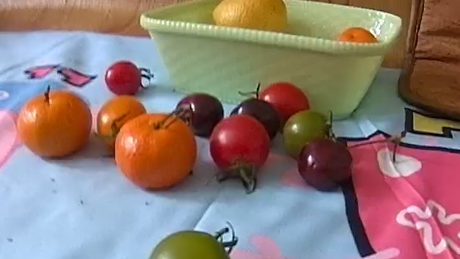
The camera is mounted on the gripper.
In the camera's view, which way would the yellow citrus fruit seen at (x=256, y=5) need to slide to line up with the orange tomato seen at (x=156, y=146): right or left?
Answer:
left
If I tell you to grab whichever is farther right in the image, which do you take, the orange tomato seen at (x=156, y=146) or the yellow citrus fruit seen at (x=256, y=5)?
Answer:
the yellow citrus fruit
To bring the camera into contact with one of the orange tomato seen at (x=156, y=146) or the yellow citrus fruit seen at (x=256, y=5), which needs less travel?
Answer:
the orange tomato
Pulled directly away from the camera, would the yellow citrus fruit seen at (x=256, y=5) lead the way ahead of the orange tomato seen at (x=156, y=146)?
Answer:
yes
